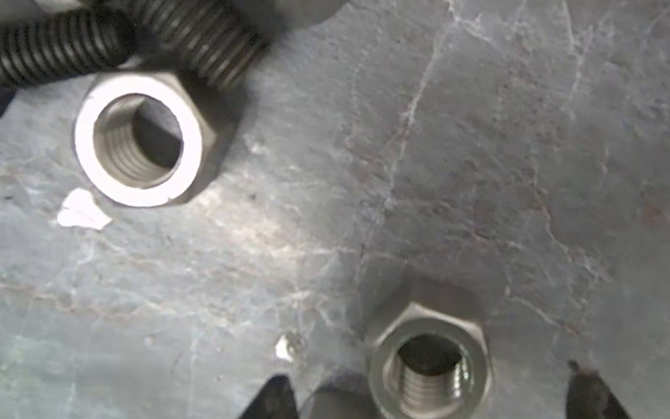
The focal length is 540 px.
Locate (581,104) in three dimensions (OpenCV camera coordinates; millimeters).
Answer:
(49, -19, 99)

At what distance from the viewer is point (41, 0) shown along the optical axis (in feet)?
0.363

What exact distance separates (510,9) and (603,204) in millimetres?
42

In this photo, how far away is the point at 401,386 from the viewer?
0.385 feet

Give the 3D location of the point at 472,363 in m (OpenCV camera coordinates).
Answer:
(0.027, 0.027, 0.107)

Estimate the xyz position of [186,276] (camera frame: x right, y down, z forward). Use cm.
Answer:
(-3.0, 1.2, 12.4)

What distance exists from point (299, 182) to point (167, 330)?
42mm

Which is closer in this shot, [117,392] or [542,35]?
[542,35]

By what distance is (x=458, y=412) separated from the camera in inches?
4.41

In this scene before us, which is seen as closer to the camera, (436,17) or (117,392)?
(436,17)

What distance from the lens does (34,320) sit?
13.3cm

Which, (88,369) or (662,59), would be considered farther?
(88,369)

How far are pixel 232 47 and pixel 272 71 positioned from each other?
14 millimetres

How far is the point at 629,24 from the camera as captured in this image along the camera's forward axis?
0.305ft

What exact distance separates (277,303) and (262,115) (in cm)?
3.8

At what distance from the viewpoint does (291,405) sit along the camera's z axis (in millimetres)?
104

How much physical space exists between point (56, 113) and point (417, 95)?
7.3 cm

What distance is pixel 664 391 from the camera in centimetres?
11.5

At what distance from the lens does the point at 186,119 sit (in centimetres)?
10.0

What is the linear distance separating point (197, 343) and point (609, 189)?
92mm

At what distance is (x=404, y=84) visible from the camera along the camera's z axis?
104 millimetres
